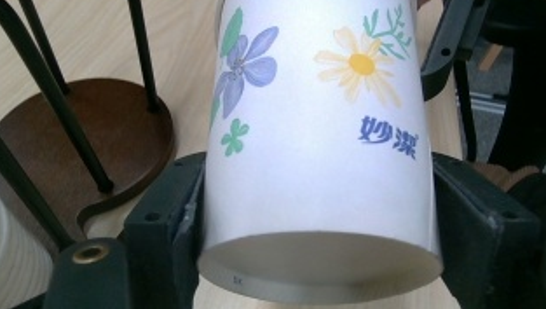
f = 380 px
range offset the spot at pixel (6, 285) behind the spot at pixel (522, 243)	71 millimetres
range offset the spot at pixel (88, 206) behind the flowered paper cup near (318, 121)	130 millimetres
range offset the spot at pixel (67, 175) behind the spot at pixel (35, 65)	70 millimetres
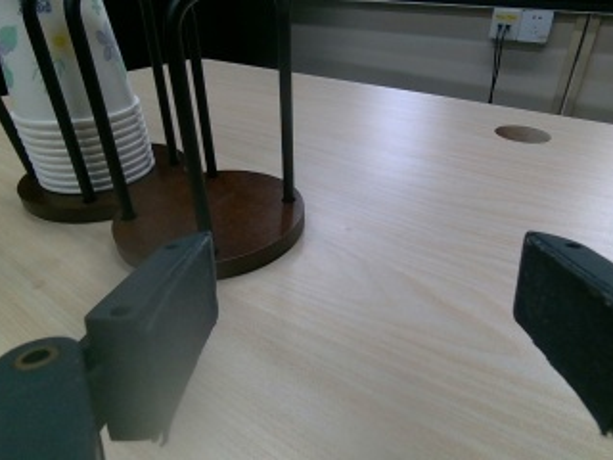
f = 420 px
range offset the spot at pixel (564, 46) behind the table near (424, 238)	945 millimetres
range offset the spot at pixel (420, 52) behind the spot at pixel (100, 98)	1208 millimetres
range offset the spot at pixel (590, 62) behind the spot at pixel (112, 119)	908 millimetres
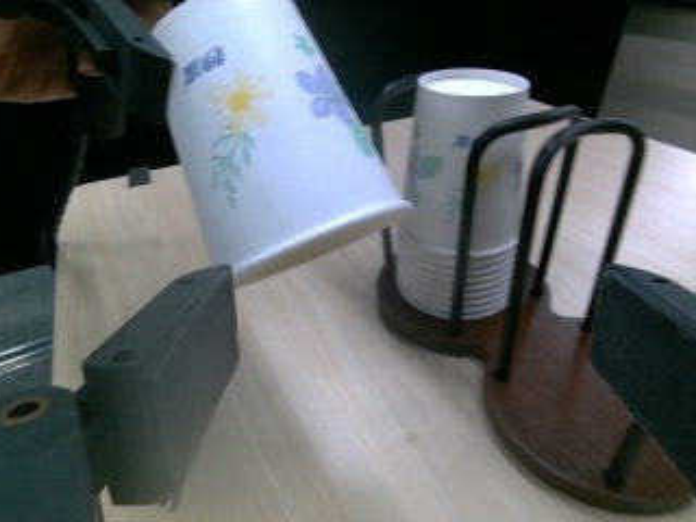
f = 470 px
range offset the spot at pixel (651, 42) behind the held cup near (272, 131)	1199 millimetres
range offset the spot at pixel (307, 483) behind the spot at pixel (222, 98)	67 millimetres
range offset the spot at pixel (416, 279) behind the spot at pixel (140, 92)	118 millimetres
